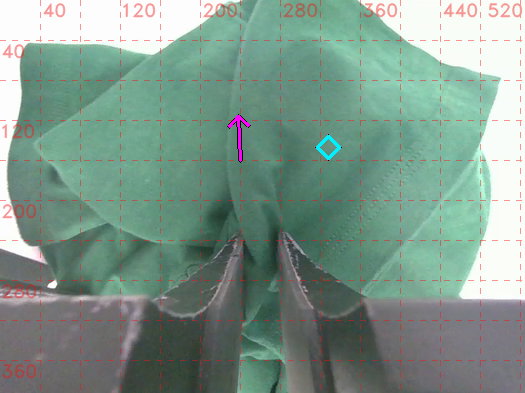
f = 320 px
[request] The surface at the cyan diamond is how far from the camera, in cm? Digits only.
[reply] 14.5
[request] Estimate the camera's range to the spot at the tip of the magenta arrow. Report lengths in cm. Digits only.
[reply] 14.5
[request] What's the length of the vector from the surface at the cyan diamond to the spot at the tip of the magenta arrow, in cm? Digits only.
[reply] 4.3
